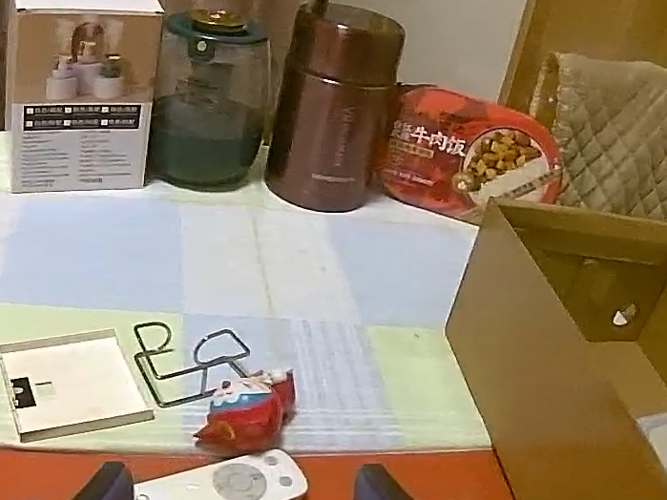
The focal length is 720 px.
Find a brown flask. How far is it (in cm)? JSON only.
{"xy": [339, 105], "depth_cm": 65.8}
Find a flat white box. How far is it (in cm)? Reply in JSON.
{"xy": [76, 384], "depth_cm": 46.7}
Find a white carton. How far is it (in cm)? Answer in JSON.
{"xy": [83, 86], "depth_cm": 60.8}
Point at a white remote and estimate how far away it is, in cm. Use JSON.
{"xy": [219, 496], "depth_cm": 39.9}
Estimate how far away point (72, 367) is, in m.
0.481
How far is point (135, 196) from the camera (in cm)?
68.1
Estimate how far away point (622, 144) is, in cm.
79.9
